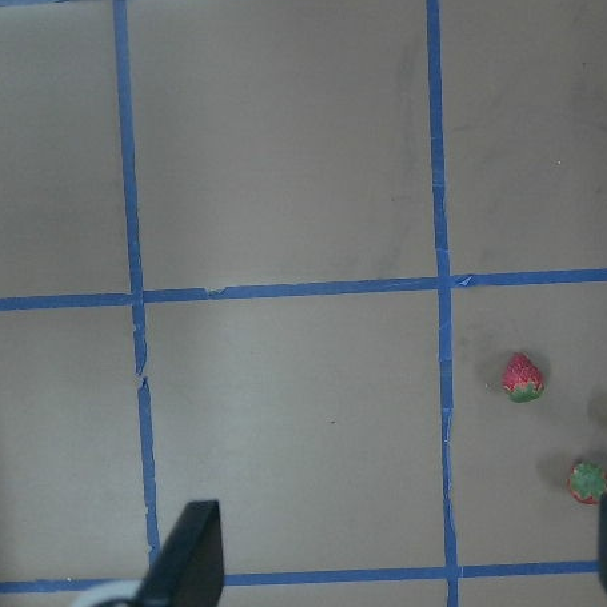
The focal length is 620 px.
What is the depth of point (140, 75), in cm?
47.9
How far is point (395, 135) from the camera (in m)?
0.480
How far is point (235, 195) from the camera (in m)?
0.485
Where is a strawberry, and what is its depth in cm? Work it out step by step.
Position in the image: (522, 379)
Edge pixels: (509, 361), (533, 398)
Span in the image = √((533 - 509)² + (398 - 361)²) = 44 px
Physical span ≈ 3.3 cm
Distance from the camera = focal length × physical span / span in the image = 620 × 3.3 / 44 = 46.5 cm
